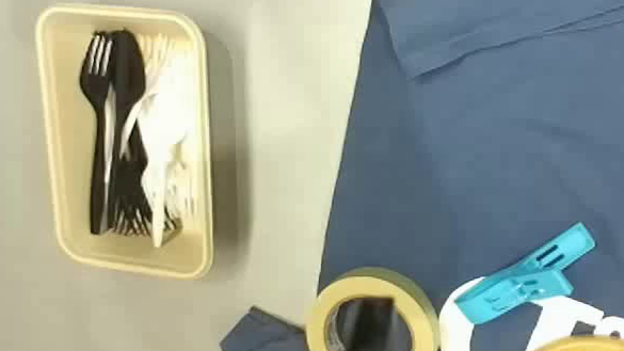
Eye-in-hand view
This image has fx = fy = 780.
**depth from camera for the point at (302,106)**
65.8 cm

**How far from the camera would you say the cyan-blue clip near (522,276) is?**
59.4 cm

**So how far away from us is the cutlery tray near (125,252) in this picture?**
74.1 cm

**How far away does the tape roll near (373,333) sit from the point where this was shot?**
13.7 cm

